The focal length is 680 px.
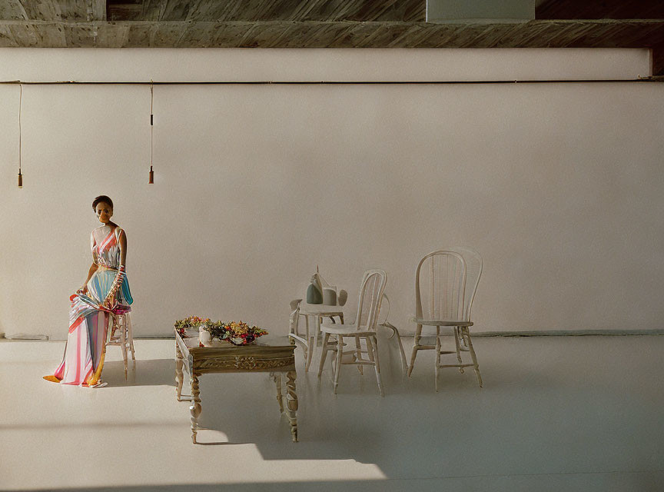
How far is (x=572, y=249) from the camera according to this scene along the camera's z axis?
8453mm

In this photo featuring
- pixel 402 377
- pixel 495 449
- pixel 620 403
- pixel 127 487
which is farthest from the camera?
pixel 402 377

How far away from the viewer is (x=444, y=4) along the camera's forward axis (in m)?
3.83

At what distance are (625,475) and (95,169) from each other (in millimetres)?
6589

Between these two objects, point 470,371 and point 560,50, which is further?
point 560,50

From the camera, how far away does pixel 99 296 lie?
5590 mm

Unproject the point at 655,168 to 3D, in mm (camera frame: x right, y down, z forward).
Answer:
(4004, -957, 8469)

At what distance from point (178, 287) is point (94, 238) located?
8.39 ft

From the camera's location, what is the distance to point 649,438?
158 inches

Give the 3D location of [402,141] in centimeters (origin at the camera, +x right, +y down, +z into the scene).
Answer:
(85, -126, 828)

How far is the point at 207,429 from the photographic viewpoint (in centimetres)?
420

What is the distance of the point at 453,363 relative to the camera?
658cm

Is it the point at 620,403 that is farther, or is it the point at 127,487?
the point at 620,403

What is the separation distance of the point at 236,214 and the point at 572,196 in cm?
414

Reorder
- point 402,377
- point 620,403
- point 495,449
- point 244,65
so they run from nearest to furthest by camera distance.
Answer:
point 495,449 → point 620,403 → point 402,377 → point 244,65

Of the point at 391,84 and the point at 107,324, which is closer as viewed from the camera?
the point at 107,324

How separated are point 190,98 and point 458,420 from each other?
5.30 meters

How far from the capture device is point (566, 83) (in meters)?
8.42

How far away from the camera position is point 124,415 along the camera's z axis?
179 inches

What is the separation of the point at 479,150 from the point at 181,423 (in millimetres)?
5366

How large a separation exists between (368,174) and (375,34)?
163 centimetres

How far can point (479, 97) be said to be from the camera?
8344 mm

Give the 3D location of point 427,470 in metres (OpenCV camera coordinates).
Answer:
(0.48, 1.13, 3.45)
